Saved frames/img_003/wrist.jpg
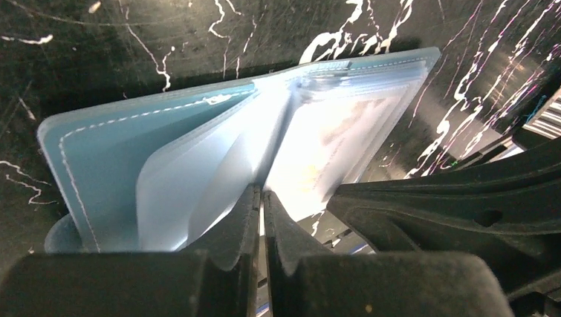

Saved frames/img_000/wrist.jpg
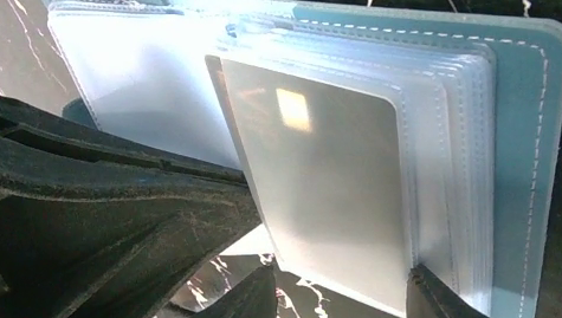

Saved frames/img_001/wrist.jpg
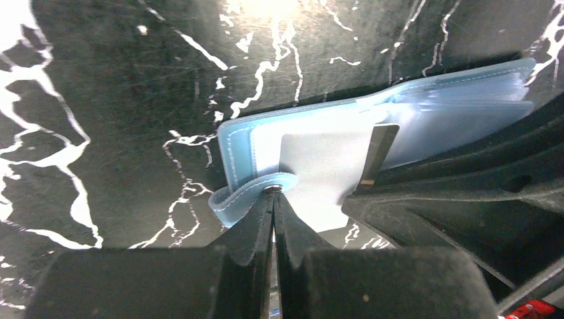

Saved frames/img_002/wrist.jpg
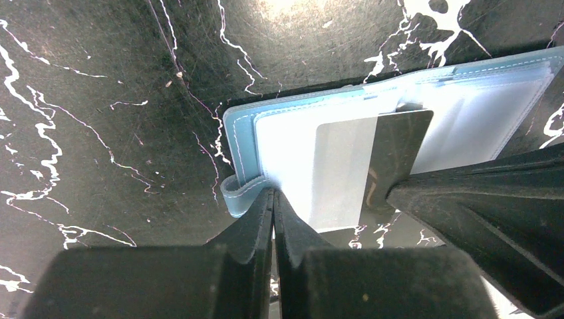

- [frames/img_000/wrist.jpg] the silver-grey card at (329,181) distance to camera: 0.14 metres
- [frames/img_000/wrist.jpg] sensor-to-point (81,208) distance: 0.13 metres
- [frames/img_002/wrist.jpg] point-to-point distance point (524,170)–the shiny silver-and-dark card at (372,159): 0.06 metres
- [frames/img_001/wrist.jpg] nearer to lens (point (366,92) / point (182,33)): point (182,33)
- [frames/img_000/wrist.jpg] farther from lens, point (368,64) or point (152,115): point (152,115)
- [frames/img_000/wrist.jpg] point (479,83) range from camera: 0.10 metres
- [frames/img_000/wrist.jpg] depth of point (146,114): 0.17 metres
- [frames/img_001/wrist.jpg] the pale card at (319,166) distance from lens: 0.14 metres
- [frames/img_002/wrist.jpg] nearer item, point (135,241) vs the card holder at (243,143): the card holder at (243,143)
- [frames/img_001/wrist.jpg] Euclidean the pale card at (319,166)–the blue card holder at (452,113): 0.07 metres
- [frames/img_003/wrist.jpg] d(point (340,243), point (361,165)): 0.19 metres
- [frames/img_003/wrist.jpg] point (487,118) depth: 0.31 metres
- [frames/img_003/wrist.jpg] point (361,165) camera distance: 0.18 metres
